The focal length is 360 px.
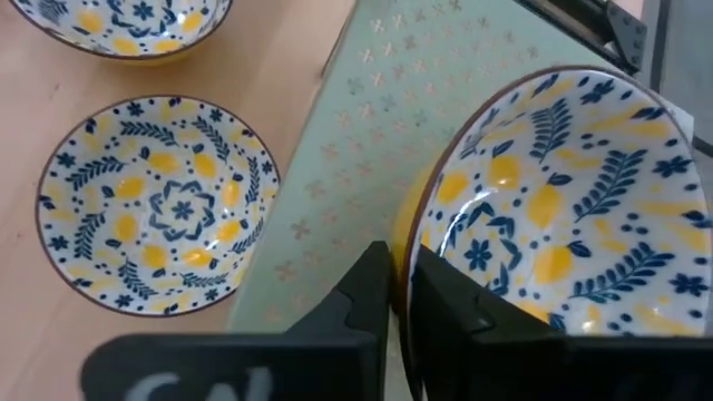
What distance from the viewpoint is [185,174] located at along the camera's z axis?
9.49 inches

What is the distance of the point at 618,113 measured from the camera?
0.413ft

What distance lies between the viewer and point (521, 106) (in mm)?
119

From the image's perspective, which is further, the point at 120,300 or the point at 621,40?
the point at 621,40

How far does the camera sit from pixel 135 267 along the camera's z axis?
0.214m

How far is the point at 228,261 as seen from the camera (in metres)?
0.228

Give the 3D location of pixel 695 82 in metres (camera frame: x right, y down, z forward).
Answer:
(1.984, -0.684, 2.073)

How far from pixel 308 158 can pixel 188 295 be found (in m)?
0.122

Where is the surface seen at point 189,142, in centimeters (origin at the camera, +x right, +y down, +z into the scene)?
(-10.8, -3.8, 23.3)

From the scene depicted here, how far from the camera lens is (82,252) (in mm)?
191

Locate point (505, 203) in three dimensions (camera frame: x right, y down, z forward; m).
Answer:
(0.062, 0.001, 0.147)

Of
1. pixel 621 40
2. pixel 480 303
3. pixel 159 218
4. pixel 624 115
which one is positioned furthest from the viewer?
pixel 621 40

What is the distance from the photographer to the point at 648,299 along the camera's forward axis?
5.49 inches

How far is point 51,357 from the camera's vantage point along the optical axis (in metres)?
0.214

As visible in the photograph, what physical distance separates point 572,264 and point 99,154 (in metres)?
0.249

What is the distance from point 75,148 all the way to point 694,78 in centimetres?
293.5

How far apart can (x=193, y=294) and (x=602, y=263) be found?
20.5 cm

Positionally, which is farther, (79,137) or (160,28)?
(160,28)

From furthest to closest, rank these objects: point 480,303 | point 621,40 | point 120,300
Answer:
point 621,40
point 120,300
point 480,303

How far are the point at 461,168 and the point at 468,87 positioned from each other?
2.51 inches

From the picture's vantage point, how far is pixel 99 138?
19.7 cm

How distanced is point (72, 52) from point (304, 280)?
24.1 centimetres

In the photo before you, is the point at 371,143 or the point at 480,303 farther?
the point at 371,143
